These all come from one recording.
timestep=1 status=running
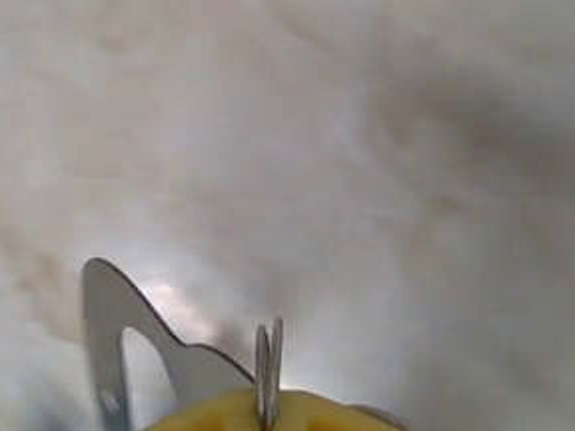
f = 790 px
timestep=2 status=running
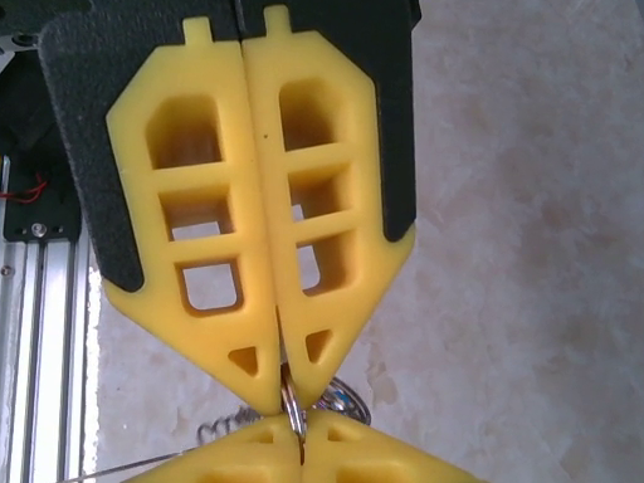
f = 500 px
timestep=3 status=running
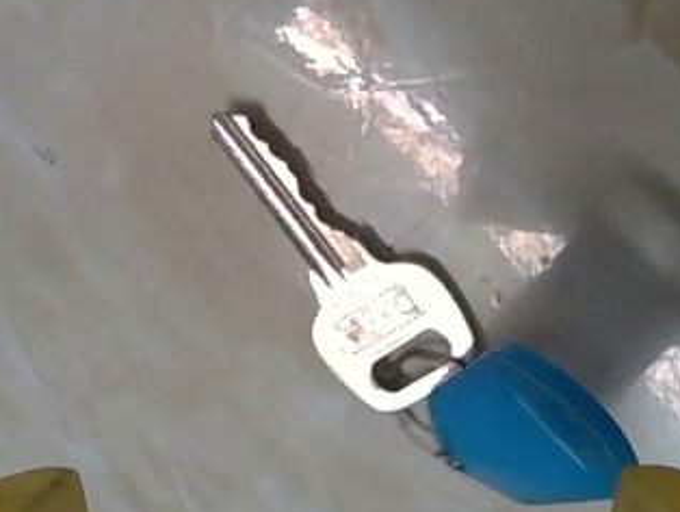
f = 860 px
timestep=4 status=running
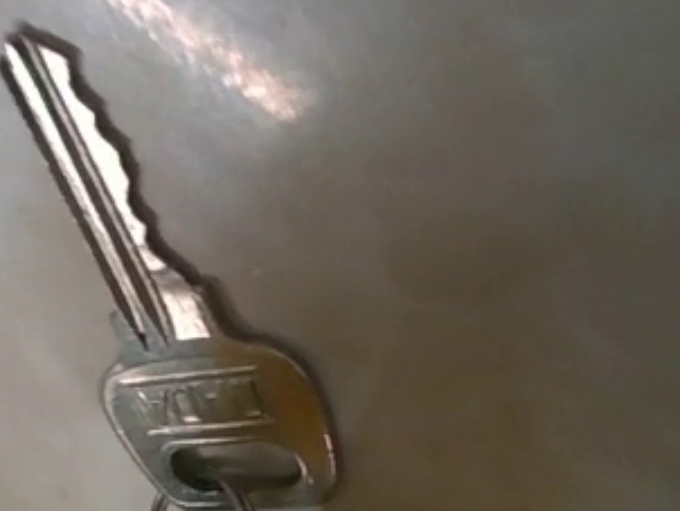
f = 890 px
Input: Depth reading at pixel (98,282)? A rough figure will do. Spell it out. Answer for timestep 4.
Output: Nine centimetres.
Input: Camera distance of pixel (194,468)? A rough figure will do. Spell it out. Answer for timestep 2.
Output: Seven centimetres.
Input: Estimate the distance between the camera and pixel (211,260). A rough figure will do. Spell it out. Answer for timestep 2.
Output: Eight centimetres.
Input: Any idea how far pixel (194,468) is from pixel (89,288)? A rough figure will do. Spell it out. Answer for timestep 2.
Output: Forty-five centimetres.
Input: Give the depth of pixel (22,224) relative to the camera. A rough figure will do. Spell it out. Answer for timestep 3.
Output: Seventeen centimetres.
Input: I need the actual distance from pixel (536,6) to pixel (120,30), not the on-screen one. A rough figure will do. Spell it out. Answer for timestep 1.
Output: Eleven centimetres.
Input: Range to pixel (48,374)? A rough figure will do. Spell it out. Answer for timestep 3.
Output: Nineteen centimetres.
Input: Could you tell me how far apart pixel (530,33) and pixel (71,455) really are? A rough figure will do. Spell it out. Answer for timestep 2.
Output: Seventy-one centimetres.
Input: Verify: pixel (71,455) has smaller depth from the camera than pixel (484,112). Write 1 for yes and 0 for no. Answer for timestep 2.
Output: 1
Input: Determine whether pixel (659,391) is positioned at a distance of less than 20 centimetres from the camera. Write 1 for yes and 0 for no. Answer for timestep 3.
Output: 1
